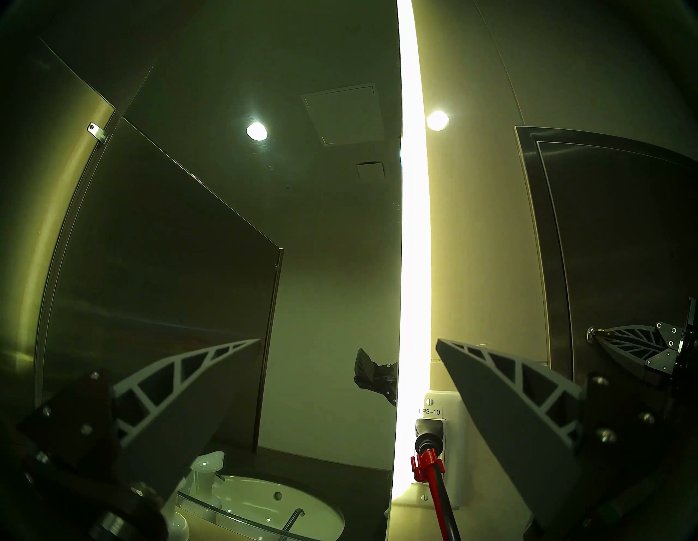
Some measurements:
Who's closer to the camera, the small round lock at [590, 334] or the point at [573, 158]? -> The small round lock at [590, 334]
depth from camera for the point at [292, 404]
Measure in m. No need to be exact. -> About 1.14 m
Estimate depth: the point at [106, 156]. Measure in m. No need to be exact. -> About 0.50 m
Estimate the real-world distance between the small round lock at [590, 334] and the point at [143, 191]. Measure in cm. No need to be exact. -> About 89 cm
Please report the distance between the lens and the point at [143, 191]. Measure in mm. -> About 598 mm
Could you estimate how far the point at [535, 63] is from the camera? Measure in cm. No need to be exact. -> About 37 cm
